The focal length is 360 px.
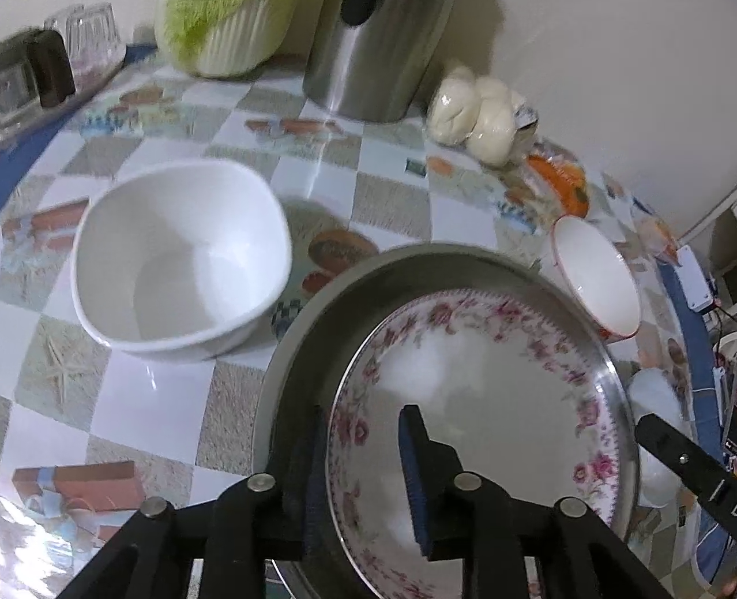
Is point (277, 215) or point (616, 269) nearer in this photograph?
point (277, 215)

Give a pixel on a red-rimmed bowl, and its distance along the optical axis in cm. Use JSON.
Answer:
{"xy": [601, 281], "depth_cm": 27.9}

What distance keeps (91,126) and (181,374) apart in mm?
281

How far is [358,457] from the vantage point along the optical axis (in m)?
0.14

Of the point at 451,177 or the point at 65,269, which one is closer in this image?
the point at 65,269

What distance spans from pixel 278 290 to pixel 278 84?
0.32 meters

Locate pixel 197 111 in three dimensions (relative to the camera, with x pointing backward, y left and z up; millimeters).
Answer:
(-283, 165, 188)

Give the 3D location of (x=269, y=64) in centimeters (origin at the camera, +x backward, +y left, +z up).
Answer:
(-36.4, 12.1, 30.0)

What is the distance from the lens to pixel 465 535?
0.06m

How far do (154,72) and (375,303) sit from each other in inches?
15.81

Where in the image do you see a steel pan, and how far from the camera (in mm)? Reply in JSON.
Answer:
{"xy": [304, 344], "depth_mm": 146}

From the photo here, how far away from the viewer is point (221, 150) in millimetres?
263

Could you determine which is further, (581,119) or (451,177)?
(581,119)

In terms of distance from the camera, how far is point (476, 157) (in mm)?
359

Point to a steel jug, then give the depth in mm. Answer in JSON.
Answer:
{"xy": [384, 27], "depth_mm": 258}

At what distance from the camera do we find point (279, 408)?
0.13 metres

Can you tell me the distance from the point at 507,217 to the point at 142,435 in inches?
13.69

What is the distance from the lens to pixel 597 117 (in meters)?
0.42

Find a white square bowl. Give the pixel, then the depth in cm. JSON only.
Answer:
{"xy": [183, 269], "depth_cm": 20.3}

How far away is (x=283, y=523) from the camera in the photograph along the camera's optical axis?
2.63 inches

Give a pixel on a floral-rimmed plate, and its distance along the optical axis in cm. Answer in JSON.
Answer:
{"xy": [477, 390], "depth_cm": 19.2}

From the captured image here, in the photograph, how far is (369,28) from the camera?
0.848 feet
